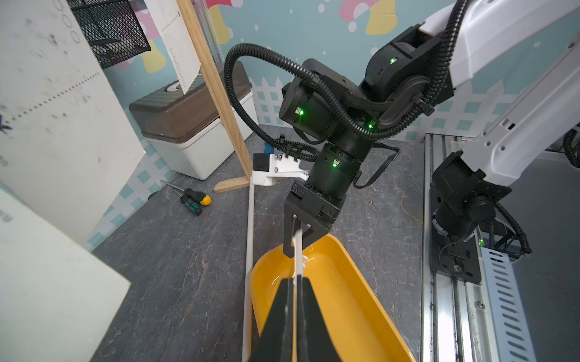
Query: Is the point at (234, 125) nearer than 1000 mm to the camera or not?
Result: Yes.
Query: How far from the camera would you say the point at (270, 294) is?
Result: 34.8 cm.
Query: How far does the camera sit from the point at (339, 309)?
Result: About 33.2 cm.
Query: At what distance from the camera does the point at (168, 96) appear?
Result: 53.5 cm or so.
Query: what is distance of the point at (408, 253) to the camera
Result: Looks like 38.0 cm.
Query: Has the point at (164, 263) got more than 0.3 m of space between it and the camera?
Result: Yes.
